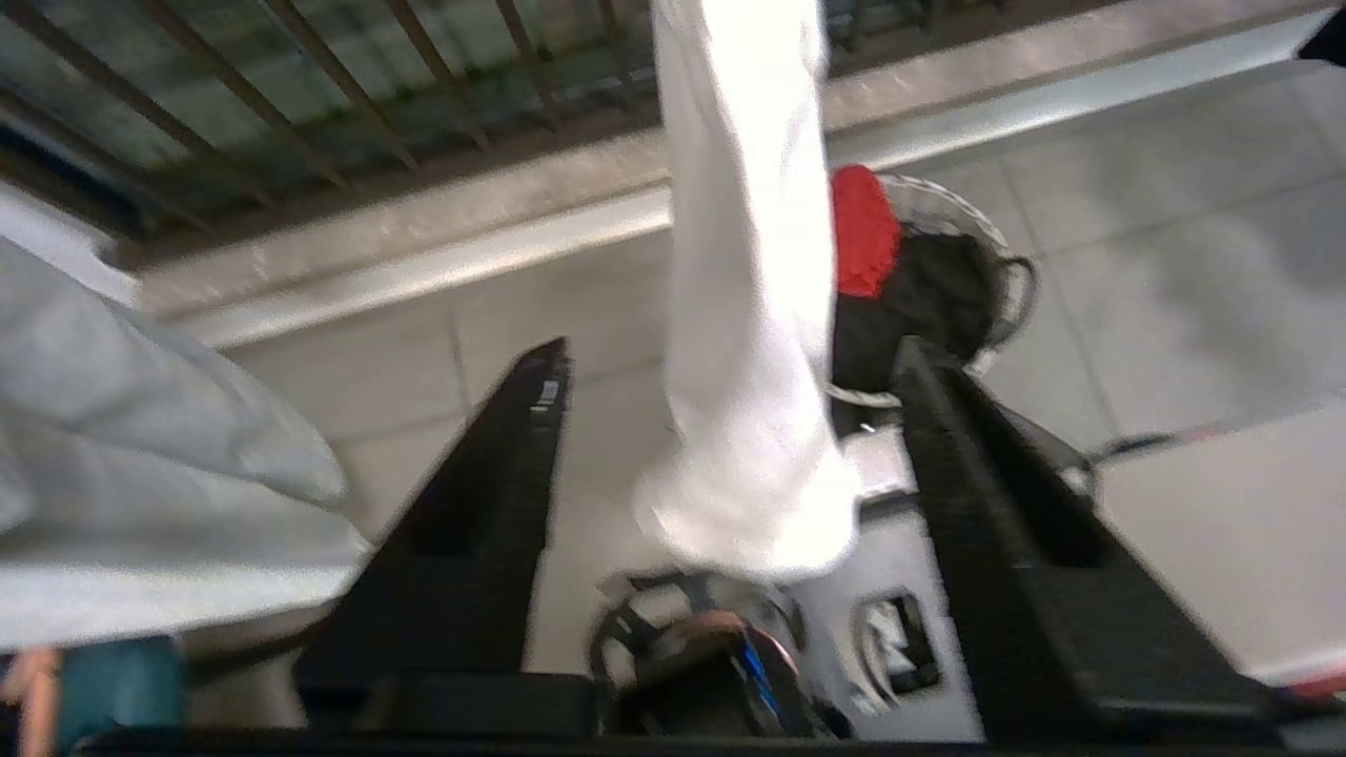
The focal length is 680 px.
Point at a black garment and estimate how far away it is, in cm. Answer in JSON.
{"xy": [937, 298], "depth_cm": 99.8}
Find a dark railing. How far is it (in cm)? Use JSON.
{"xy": [217, 119], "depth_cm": 100.6}
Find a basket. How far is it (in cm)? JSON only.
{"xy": [932, 211], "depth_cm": 104.7}
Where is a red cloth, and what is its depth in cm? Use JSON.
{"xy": [867, 229], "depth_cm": 99.0}
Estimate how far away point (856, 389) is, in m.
1.014
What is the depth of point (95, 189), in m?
1.107
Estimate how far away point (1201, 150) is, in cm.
131.0
